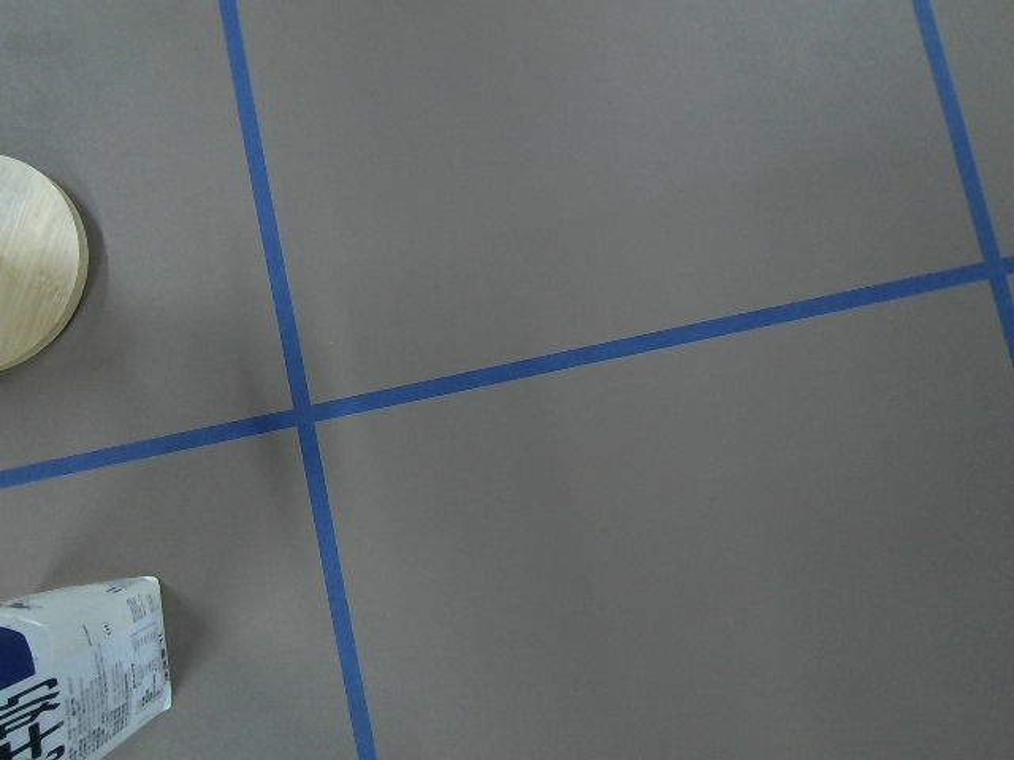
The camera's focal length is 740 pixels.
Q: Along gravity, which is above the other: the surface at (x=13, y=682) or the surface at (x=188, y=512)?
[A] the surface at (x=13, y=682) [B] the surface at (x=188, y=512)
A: [A] the surface at (x=13, y=682)
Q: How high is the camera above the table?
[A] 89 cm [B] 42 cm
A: [B] 42 cm
